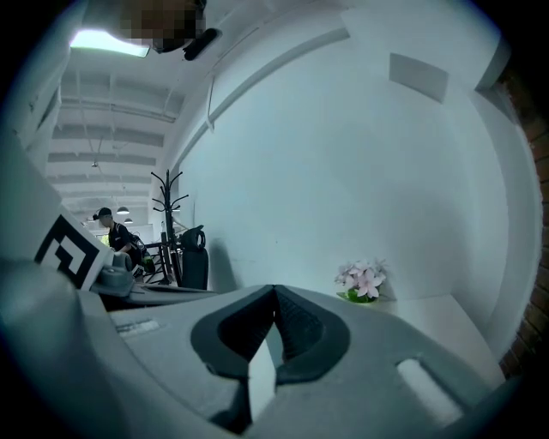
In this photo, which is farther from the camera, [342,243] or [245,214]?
[245,214]

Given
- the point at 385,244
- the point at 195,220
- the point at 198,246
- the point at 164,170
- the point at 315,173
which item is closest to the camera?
the point at 385,244

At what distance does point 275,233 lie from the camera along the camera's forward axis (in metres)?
0.663

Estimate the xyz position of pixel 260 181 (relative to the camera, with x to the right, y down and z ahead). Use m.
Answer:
(-0.080, -0.218, 0.718)

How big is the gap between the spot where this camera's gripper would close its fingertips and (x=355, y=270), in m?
0.381

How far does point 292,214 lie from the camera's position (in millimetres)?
600

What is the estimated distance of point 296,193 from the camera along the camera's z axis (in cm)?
58.8

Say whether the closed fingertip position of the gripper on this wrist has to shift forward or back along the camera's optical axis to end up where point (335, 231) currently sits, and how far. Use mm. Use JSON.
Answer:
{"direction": "forward", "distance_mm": 380}

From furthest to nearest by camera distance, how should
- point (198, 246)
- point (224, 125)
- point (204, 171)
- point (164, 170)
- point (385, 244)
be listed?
point (164, 170)
point (204, 171)
point (224, 125)
point (198, 246)
point (385, 244)

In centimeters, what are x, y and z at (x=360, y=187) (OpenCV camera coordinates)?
(32.3, -12.0, 42.5)

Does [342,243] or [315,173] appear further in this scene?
[315,173]

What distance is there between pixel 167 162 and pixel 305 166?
3151mm

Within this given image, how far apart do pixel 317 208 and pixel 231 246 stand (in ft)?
2.183

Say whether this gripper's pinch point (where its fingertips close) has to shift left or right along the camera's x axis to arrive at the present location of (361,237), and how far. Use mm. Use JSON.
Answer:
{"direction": "right", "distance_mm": 332}

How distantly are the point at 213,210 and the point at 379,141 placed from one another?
3.830 feet

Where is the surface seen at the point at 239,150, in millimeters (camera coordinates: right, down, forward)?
(-242, -483, 827)

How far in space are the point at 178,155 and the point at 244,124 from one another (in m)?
1.523

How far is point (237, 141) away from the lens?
2.778 feet

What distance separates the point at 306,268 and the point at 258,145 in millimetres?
738

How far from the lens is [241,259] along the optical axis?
83.8 centimetres

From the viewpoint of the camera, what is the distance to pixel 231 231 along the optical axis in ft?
2.931

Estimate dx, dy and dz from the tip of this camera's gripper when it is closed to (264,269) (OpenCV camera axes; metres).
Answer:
(-0.049, 0.236, 0.609)

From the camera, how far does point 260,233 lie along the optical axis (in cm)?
72.6

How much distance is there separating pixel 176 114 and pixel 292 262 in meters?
3.607

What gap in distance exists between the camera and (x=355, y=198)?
439 millimetres

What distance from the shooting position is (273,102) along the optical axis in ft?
2.131

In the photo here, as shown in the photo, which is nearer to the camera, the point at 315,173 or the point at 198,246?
the point at 315,173
